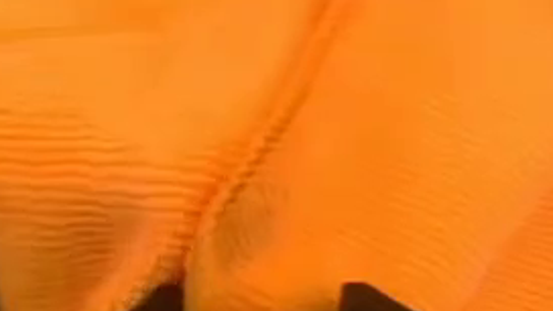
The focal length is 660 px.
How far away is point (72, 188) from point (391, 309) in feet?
0.172

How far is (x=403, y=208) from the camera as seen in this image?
12.1 centimetres

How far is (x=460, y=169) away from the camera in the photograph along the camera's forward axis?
127 mm

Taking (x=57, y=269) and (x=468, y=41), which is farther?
(x=468, y=41)

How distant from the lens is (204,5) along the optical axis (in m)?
0.134

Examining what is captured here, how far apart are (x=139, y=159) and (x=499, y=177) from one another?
68 millimetres

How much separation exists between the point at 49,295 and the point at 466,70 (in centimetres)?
9.0

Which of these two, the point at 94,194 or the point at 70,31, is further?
the point at 70,31

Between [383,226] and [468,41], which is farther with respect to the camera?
[468,41]

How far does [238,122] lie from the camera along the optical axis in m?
0.114

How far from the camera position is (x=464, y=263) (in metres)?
0.122

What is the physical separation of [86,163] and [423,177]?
6.1 centimetres

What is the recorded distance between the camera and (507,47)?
142mm

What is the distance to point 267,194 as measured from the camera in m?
0.111

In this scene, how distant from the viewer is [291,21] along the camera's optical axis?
0.432 ft

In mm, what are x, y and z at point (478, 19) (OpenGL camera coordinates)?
(41, 28, -142)

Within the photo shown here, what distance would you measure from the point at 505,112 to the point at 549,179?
16 millimetres

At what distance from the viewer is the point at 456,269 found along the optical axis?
0.121m

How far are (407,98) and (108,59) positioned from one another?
0.186 ft

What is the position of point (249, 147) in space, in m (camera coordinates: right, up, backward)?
(-0.005, 0.001, -0.112)

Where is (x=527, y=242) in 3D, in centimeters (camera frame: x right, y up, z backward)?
(4.8, -1.7, -13.4)
